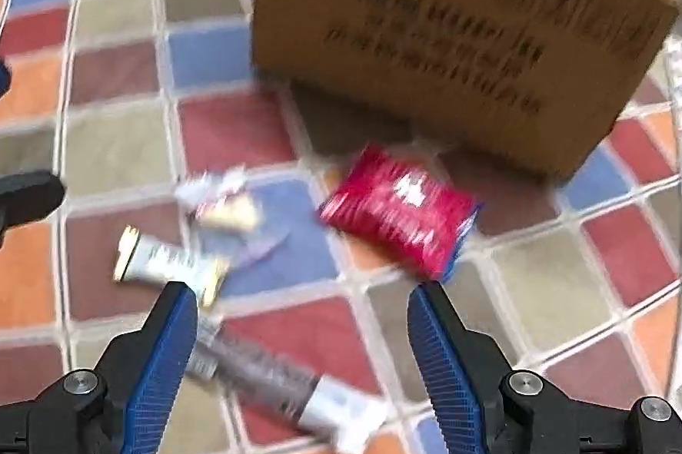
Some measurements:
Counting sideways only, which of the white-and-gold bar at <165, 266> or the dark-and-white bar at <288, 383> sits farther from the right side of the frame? the white-and-gold bar
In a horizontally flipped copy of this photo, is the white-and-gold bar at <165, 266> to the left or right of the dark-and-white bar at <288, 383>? right
